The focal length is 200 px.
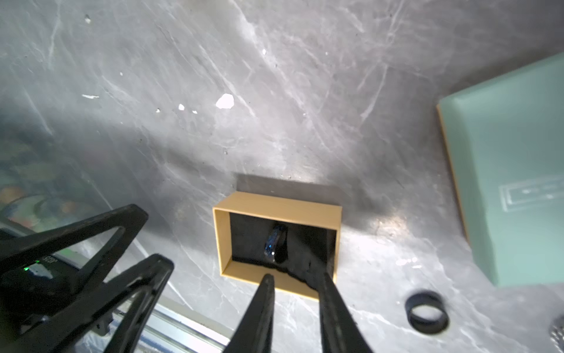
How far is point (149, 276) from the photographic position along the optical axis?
0.327 feet

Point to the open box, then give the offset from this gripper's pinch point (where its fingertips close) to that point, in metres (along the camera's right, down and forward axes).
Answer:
(276, 204), offset (-0.009, -0.031, 0.032)

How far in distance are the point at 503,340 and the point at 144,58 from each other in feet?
0.94

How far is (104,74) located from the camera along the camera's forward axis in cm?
15.2

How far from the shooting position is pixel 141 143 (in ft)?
0.52

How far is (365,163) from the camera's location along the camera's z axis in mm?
115

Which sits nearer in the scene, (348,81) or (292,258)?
(348,81)

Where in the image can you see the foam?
(244, 238)

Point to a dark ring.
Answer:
(275, 241)

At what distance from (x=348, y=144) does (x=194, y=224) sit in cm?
13.6

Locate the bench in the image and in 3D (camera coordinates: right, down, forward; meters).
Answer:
(275, 91), at (-0.009, -0.045, 0.119)

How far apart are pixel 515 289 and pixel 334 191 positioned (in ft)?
0.36

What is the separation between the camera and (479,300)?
11.7 cm

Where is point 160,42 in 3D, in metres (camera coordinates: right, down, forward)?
(-0.086, -0.080, 0.132)

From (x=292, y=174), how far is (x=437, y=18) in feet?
0.33

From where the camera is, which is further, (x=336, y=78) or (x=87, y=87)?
(x=87, y=87)

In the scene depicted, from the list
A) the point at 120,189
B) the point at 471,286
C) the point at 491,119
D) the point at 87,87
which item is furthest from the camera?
the point at 120,189

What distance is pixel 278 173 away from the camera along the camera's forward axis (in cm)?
13.2

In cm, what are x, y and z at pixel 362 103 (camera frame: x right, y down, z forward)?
(3.9, -3.4, 10.7)

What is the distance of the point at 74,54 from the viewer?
155mm

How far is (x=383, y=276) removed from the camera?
0.13 m
